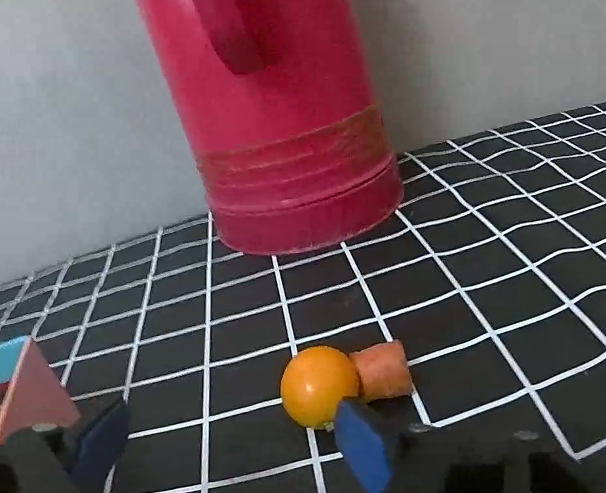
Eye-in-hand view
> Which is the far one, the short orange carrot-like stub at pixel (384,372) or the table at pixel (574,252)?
Of the short orange carrot-like stub at pixel (384,372) and the table at pixel (574,252), the one sitting further away is the table.
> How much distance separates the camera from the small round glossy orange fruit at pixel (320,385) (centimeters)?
Seen from the camera, the small round glossy orange fruit at pixel (320,385) lies at a depth of 18.2 centimeters.
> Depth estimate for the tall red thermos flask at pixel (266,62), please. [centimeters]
Measured from the camera, the tall red thermos flask at pixel (266,62) is 27.6 centimeters away.
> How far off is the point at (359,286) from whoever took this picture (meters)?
In this image, the depth of the point at (359,286) is roughly 0.281 meters.
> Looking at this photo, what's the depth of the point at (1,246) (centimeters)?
Looking through the camera, the point at (1,246) is about 43.7 centimeters away.
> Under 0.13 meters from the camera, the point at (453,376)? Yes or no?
no
